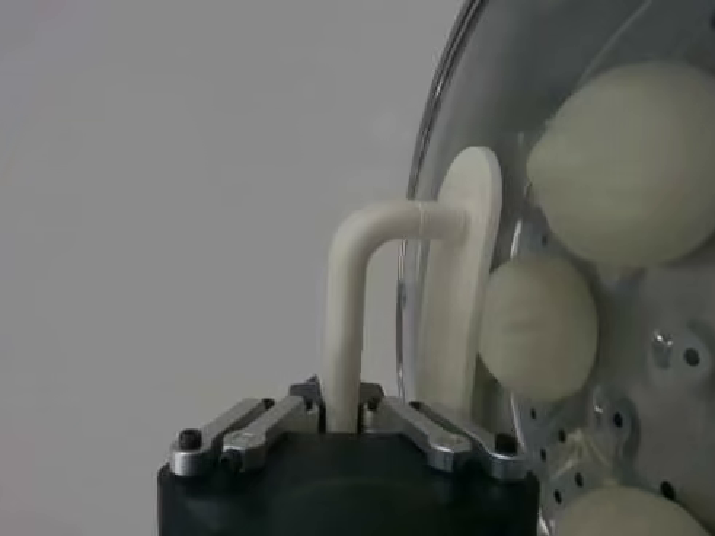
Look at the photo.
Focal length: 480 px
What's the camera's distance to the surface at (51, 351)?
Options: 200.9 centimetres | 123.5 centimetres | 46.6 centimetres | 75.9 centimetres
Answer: 46.6 centimetres
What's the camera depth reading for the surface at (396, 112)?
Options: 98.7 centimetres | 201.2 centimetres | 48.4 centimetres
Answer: 48.4 centimetres
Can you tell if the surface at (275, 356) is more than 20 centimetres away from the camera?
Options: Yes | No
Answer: Yes
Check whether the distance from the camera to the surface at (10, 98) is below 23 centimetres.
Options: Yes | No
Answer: No
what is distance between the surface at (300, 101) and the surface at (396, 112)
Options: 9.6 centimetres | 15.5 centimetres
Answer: 9.6 centimetres
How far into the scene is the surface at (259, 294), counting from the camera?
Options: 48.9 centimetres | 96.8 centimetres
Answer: 48.9 centimetres
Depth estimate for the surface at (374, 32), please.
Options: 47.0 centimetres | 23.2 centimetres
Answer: 47.0 centimetres
